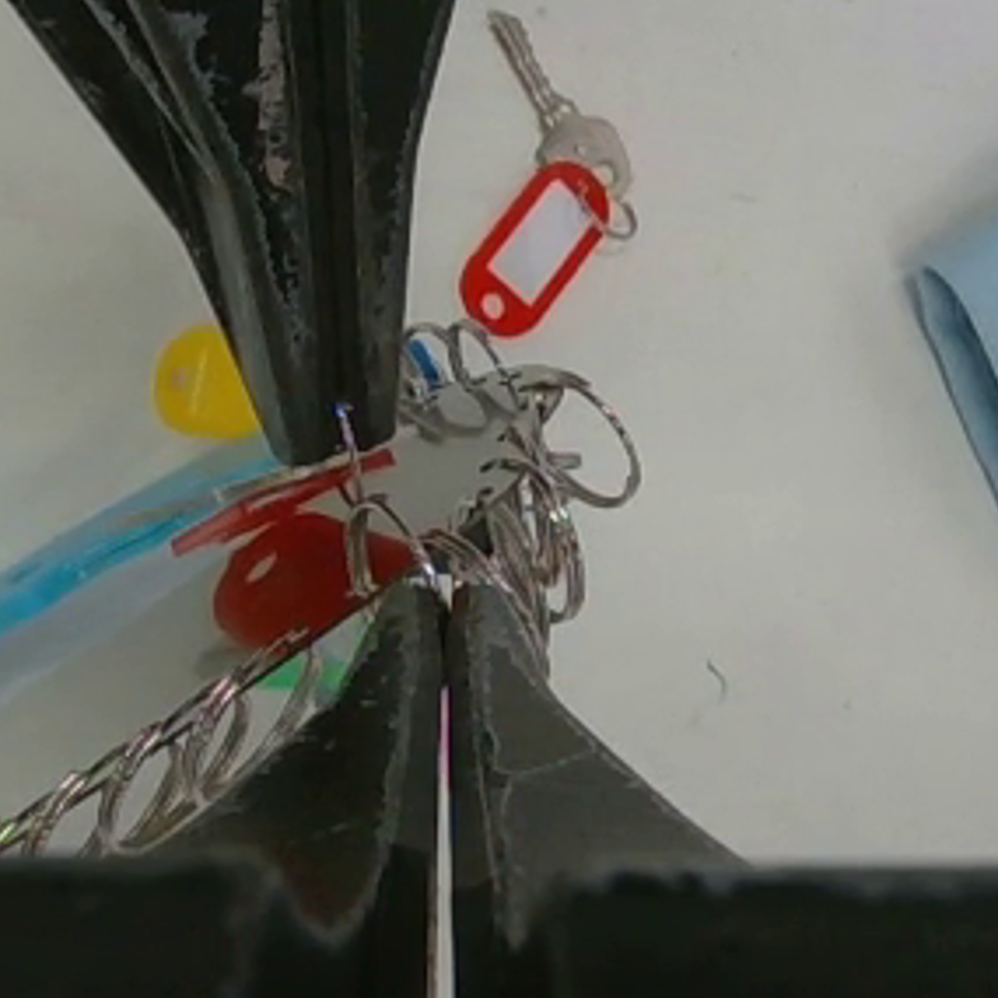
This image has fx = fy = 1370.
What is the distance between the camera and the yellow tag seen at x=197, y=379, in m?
Approximately 0.281 metres
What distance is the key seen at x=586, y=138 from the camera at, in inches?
Approximately 13.0 inches
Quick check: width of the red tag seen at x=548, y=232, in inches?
Approximately 0.8 inches
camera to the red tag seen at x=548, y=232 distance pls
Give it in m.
Approximately 0.321 metres
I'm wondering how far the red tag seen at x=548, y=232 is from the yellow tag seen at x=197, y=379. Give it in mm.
Approximately 92 millimetres
